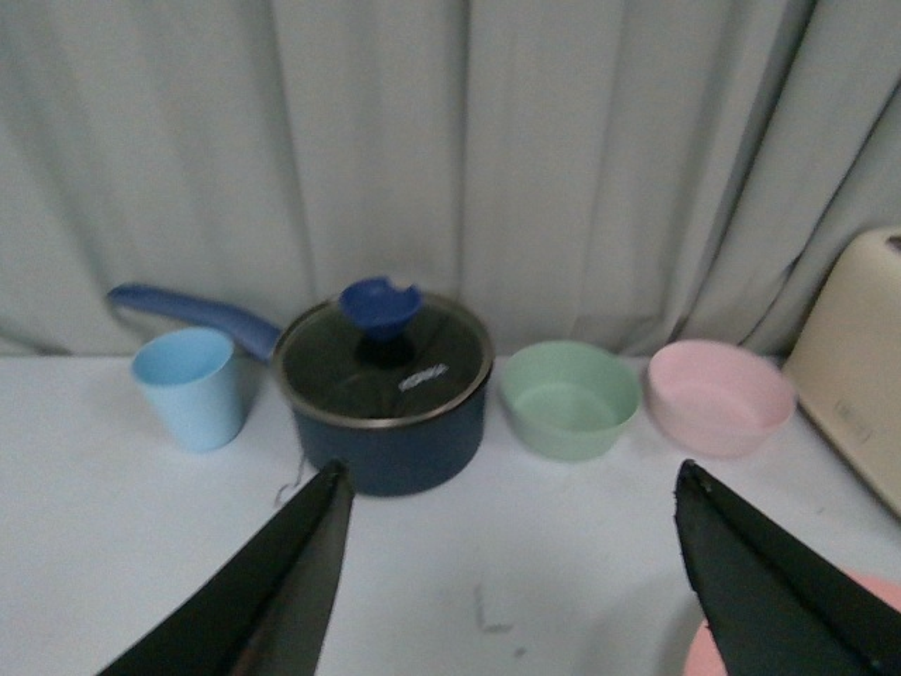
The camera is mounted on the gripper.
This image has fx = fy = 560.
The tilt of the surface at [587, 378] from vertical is 29°.
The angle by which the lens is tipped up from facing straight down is 54°.
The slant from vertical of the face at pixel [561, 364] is 26°.
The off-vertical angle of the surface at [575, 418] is 80°.
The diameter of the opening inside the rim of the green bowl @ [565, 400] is 11.1 cm.
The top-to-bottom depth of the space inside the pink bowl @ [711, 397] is 4.4 cm.
